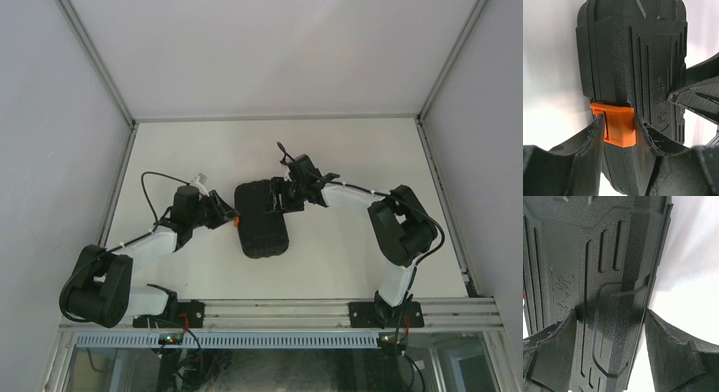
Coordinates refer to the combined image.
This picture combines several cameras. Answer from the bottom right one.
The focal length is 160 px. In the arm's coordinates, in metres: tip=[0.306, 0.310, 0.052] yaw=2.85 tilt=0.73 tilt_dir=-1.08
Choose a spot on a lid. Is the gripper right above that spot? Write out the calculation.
Lid: at (584, 249)
Where the gripper would land: (612, 311)
Offset right in the picture ≈ -0.008 m
Offset up in the picture ≈ 0.059 m
Picture right, in the arm's axes = (cos(yaw), sin(yaw)) = (cos(2.85), sin(2.85)) = (-0.958, 0.287)
Picture up, in the arm's axes = (-sin(yaw), cos(yaw)) = (-0.287, -0.958)
Move = offset right × picture right + offset up × picture up = -0.008 × (-0.958, 0.287) + 0.059 × (-0.287, -0.958) = (-0.009, -0.059) m
New position = tip + move = (0.306, 0.310) + (-0.009, -0.059) = (0.297, 0.251) m
Length of the move = √((-0.009)² + (-0.059)²) = 0.060 m
Lined up (within 0.02 m)? 0.060 ≥ 0.02, so no
